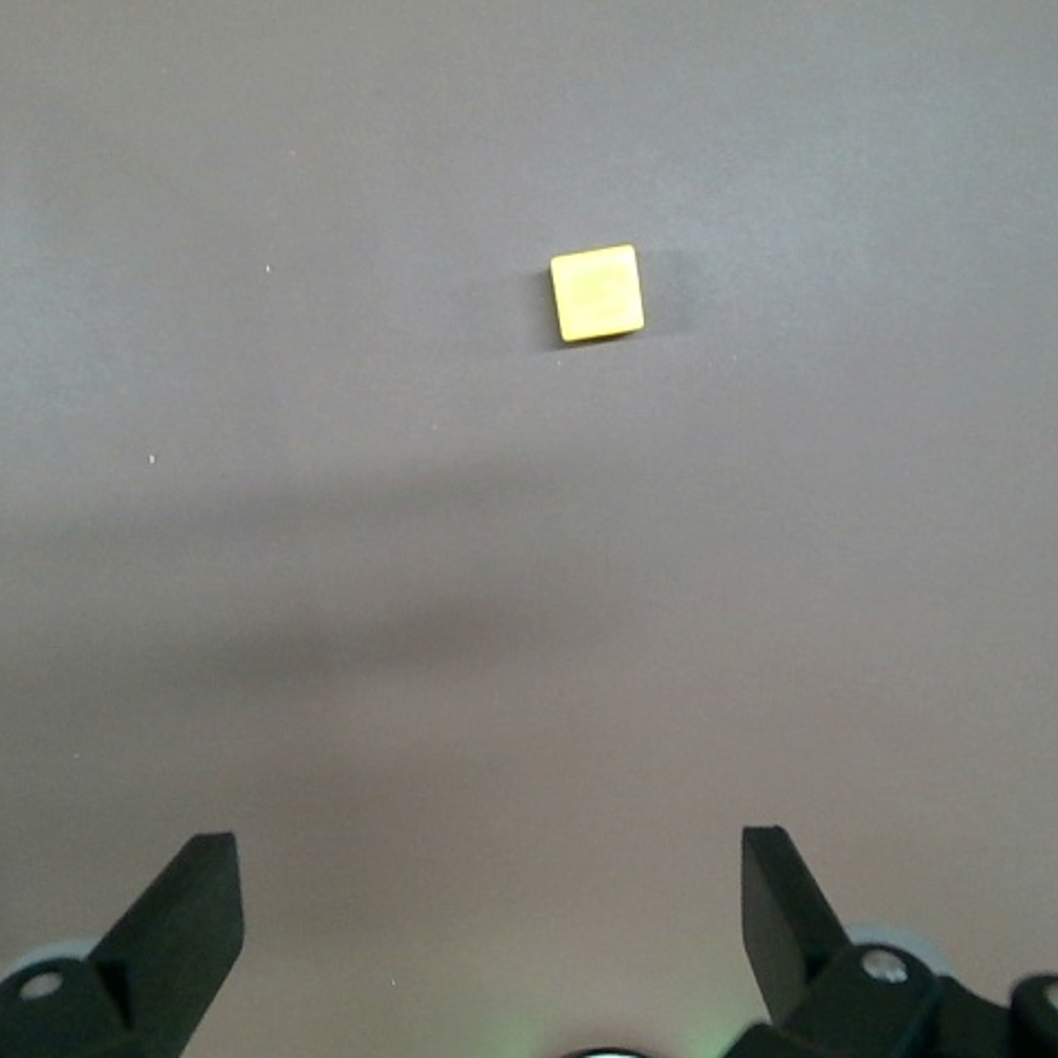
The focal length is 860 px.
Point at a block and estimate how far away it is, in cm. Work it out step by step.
Position in the image: (594, 292)
Opposite edges: (590, 249), (603, 340)
Size in pixels = √((603 − 590)² + (340 − 249)²) = 92 px
Physical size ≈ 5.4 cm
Distance = focal length × physical size ÷ size in pixels = 860 × 5.4 ÷ 92 = 50.5 cm
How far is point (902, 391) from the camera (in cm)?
56.3
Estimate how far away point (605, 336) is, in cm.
56.2
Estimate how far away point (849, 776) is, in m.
0.62
